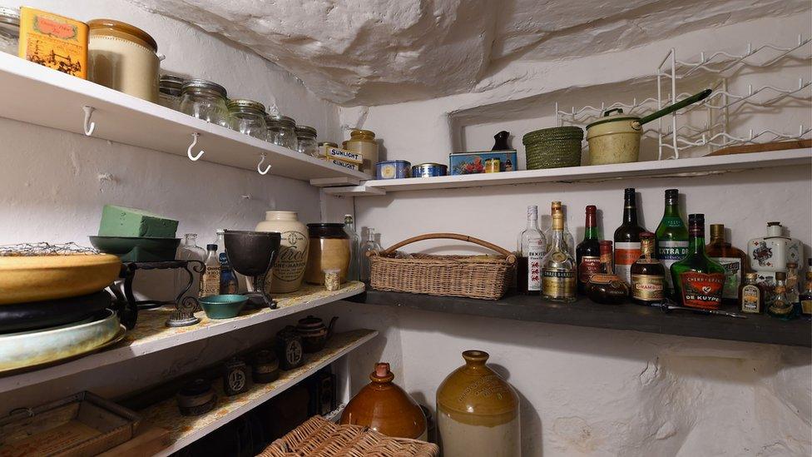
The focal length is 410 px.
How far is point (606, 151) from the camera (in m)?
1.134
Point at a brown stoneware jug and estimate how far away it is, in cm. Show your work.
Location: (477, 411)
Edge pixels: (463, 352), (488, 456)
Size in pixels = √((488 - 463)² + (456 - 352)²) = 107 px
True size ≈ 32.2 cm
Depth = focal length · true size / size in pixels = 410 · 32.2 / 107 = 123.4 cm
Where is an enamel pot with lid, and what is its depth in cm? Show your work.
Location: (625, 132)
Edge pixels: (590, 151), (710, 89)
Size in pixels = √((710 - 590)² + (151 - 89)²) = 135 px
True size ≈ 36.9 cm
Depth = focal length · true size / size in pixels = 410 · 36.9 / 135 = 112.1 cm
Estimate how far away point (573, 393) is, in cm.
133.8
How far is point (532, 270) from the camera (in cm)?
124.3
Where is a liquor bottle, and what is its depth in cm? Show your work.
Location: (671, 235)
Edge pixels: (668, 293), (674, 189)
Size in pixels = √((674 - 668)² + (293 - 189)²) = 104 px
True size ≈ 29.5 cm
Depth = focal length · true size / size in pixels = 410 · 29.5 / 104 = 116.3 cm
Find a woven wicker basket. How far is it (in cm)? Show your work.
Location: (344, 442)
Edge pixels: (270, 444), (437, 447)
Size in pixels = √((437 - 270)² + (447 - 444)²) = 167 px
True size ≈ 42.0 cm
Depth = focal length · true size / size in pixels = 410 · 42.0 / 167 = 103.1 cm
